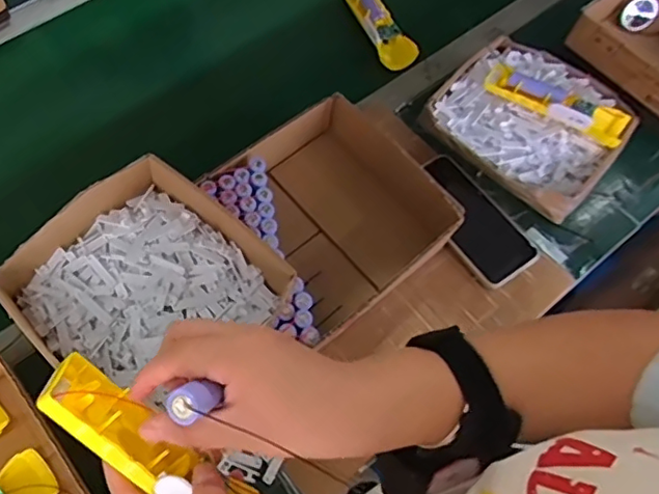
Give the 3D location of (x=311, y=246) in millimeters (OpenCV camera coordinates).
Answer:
(-23, -1, 679)

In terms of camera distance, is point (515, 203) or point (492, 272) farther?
point (492, 272)

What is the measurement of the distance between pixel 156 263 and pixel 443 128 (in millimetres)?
389

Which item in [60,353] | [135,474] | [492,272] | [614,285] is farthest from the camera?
[614,285]

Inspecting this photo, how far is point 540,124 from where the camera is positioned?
0.734m

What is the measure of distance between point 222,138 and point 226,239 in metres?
0.815

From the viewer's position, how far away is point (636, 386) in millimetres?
343

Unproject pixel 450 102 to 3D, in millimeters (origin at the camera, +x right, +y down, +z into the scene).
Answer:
(144, -178, 751)

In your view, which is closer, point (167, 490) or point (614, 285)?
point (167, 490)

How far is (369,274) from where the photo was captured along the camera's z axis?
0.717 metres

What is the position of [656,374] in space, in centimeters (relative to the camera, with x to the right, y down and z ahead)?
(16.6, 6.5, 33.8)

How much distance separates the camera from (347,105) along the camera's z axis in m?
0.686

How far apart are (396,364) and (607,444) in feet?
0.345

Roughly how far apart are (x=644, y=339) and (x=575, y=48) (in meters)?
0.569

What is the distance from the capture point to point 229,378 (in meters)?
0.297

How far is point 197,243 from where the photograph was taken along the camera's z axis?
553 millimetres

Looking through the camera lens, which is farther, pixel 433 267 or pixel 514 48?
pixel 514 48

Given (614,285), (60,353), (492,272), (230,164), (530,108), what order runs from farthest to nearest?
(614,285) → (492,272) → (530,108) → (230,164) → (60,353)

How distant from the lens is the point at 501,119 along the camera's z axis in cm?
74.3

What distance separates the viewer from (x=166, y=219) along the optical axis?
559 mm

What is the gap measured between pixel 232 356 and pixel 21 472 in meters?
0.352

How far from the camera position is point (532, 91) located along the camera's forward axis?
2.379ft

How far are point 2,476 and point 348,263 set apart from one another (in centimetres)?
40.5
